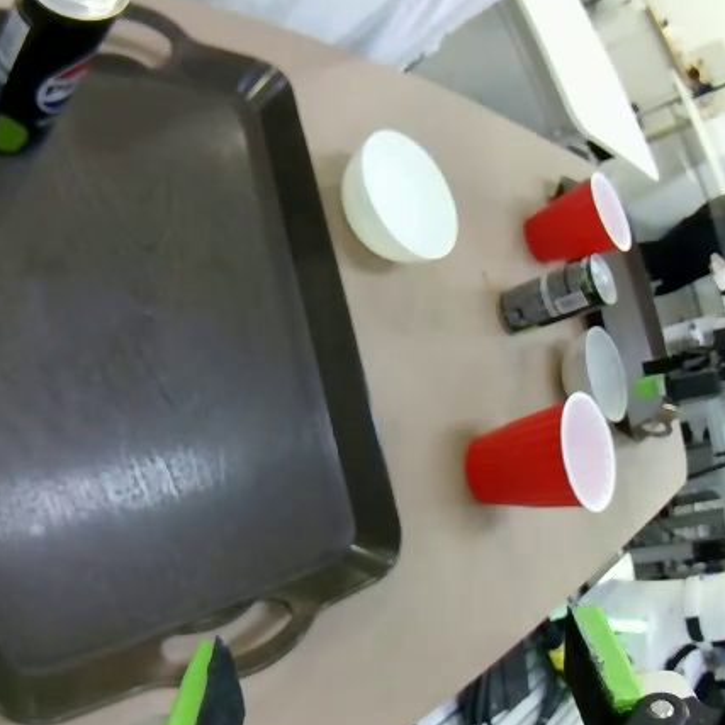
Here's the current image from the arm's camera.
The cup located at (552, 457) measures 0.079m across.
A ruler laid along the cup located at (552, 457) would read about 0.124m.
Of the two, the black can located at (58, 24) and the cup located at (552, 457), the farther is the cup.
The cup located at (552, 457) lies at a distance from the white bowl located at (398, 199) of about 0.231m.
